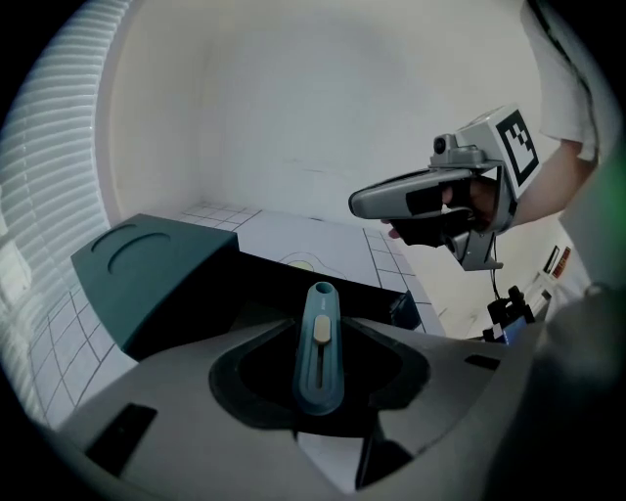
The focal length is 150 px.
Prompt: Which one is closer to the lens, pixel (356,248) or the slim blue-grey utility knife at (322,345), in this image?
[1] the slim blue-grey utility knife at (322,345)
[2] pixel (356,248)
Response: [1]

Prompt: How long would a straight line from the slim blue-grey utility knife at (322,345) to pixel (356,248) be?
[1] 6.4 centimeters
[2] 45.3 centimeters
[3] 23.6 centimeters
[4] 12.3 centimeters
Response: [3]

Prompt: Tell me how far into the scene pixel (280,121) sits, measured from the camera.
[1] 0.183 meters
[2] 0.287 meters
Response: [2]

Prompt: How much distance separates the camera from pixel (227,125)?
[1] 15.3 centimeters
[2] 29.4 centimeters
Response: [2]

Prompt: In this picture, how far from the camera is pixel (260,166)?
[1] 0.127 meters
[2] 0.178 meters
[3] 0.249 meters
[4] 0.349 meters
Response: [4]

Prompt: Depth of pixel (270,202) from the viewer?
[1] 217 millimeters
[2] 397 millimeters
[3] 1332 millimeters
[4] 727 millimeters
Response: [2]

